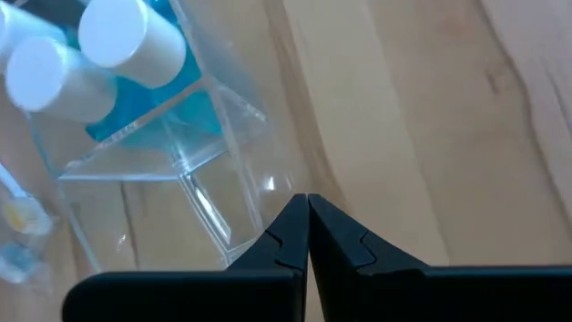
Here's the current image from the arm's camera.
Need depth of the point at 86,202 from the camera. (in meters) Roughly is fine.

0.19m

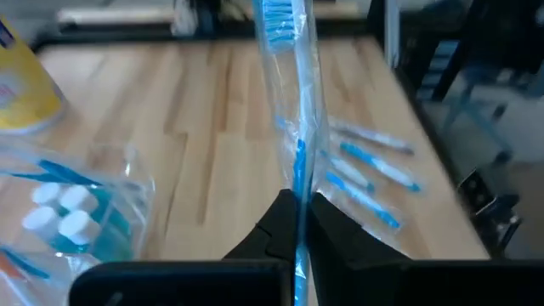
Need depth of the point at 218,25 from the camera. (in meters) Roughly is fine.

0.62m

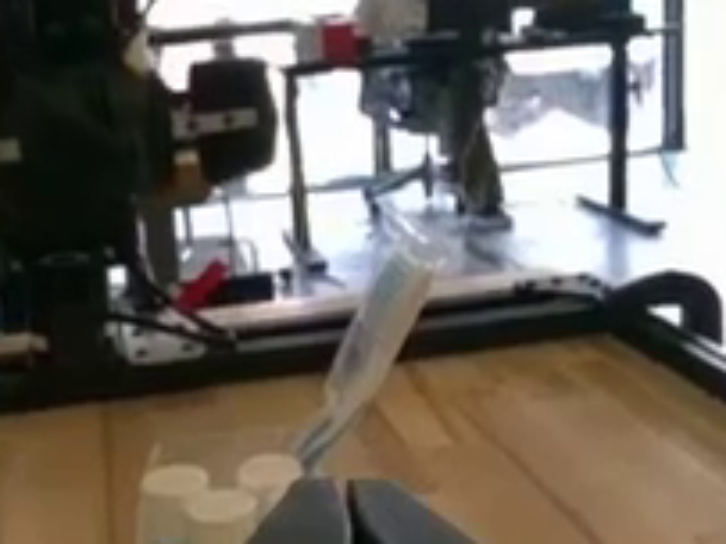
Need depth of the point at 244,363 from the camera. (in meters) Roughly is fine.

0.76m

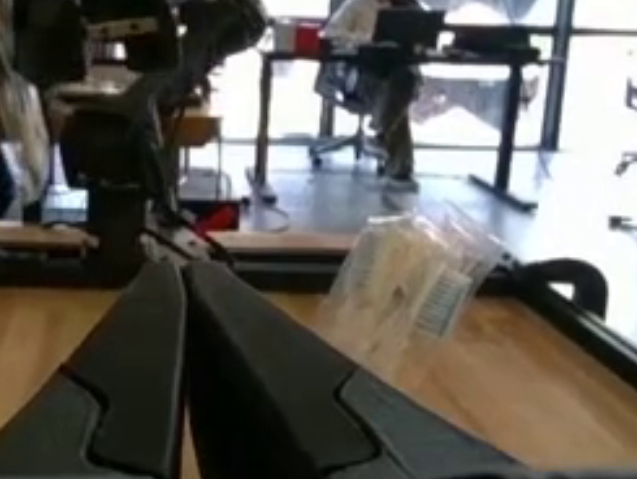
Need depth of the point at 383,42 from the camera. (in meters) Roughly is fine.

4.02m

